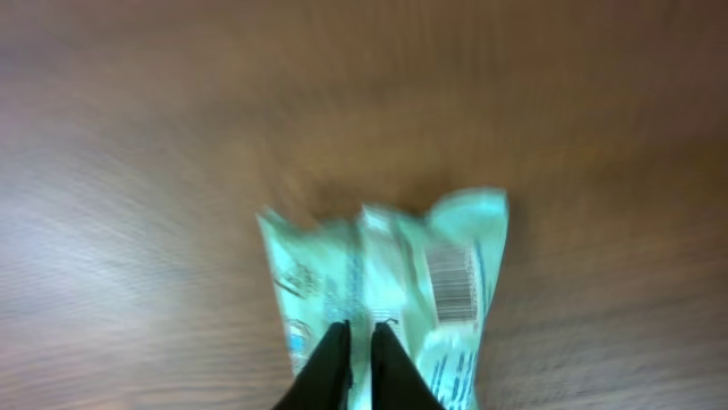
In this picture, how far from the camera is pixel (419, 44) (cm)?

Along the camera's viewing axis, pixel (419, 44) is 14.5 cm out.

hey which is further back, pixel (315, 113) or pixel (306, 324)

Between pixel (315, 113) and pixel (306, 324), the more distant from the lens is pixel (315, 113).

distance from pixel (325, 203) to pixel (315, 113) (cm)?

distance from pixel (325, 203) to pixel (315, 113) is roughly 3.5 cm

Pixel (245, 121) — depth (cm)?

The distance between the lens and pixel (245, 121) is 14.4 cm.

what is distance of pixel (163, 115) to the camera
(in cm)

Seen from the camera, pixel (163, 115) lies at a depth of 14.5 cm.

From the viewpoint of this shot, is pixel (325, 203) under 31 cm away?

Yes

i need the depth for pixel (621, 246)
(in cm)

The distance between the lens and pixel (621, 246) is 13.9 cm.

